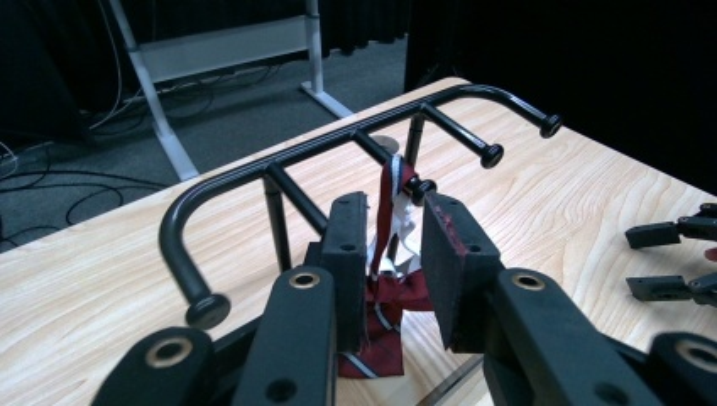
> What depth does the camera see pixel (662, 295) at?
I'd say 30.4 cm.
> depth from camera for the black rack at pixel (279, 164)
Close to 15.2 cm.
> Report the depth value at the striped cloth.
Its depth is about 21.7 cm.
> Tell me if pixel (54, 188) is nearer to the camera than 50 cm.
Nope.
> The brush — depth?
I can't spot any brush.
